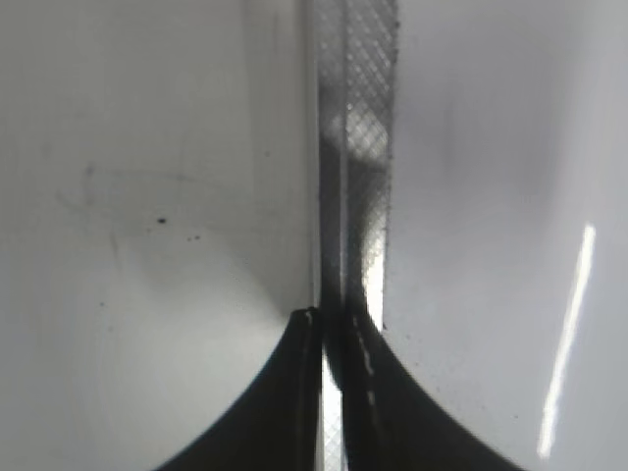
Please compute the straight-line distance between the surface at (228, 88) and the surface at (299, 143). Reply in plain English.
Estimated: 0.019 m.

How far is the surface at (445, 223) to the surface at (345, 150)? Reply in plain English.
0.031 m or so.

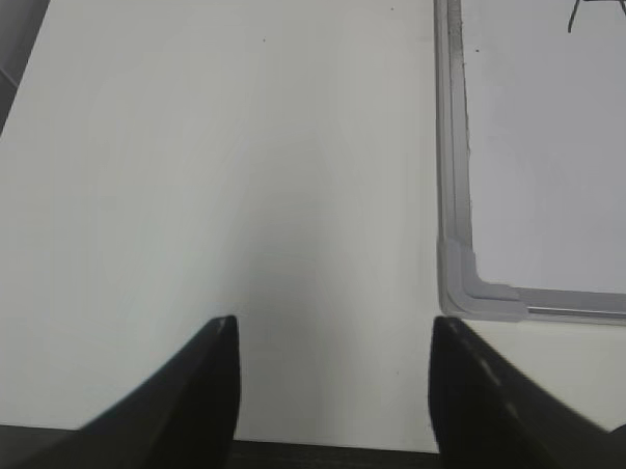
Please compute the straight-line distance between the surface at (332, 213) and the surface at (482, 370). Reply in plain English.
Estimated: 0.262 m.

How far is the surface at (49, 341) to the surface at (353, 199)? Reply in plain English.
0.215 m or so.

